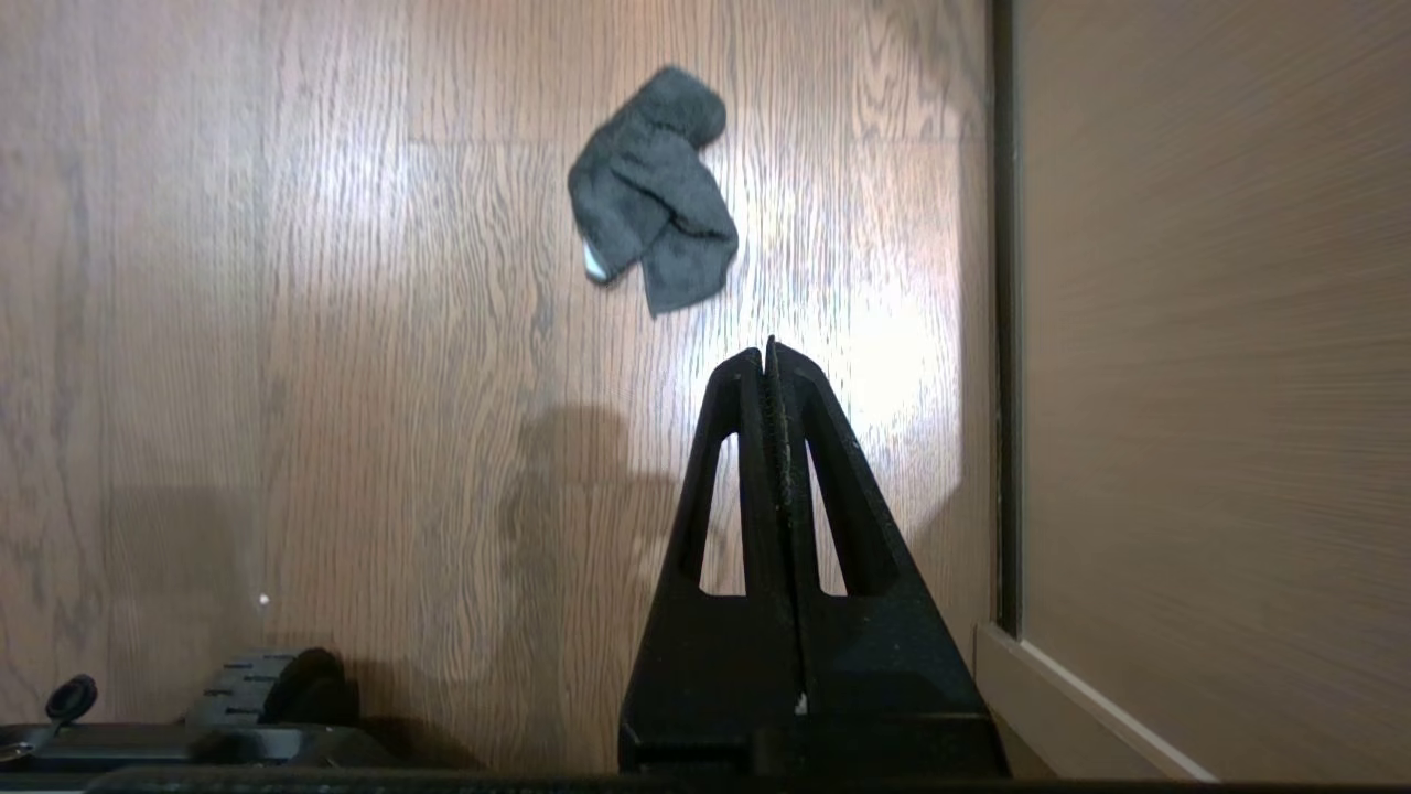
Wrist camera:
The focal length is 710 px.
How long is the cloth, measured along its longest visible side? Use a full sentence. In real life, the cloth is about 19.4 cm long.
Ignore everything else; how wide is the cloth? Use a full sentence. The span of the cloth from edge to edge is 12.4 cm.
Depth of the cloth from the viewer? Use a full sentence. Seen from the camera, the cloth lies at a depth of 58.2 cm.
